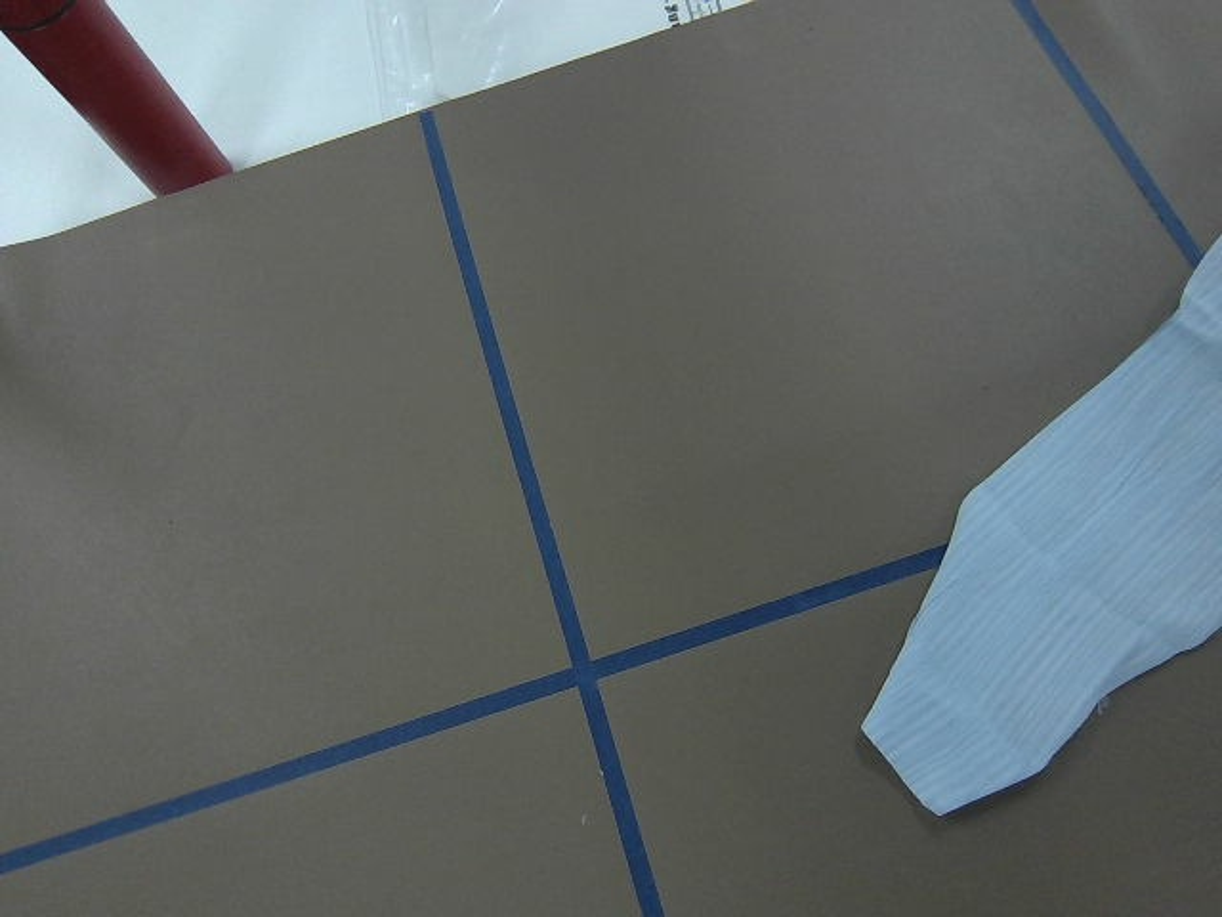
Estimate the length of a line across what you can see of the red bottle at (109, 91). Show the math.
True size ≈ 6.1 cm
Edges: (83, 117), (145, 58)
Size in pixels = √((145 − 83)² + (117 − 58)²) = 86 px
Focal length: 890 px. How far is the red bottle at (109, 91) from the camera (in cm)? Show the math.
Distance = focal length × true size ÷ size in pixels = 890 × 6.1 ÷ 86 = 63.1 cm
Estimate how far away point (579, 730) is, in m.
0.46
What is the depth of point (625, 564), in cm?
48.3
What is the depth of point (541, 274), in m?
0.56
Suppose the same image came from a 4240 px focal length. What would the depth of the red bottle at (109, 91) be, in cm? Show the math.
Distance = focal length × true size ÷ size in pixels = 4240 × 6.1 ÷ 86 = 300.7 cm
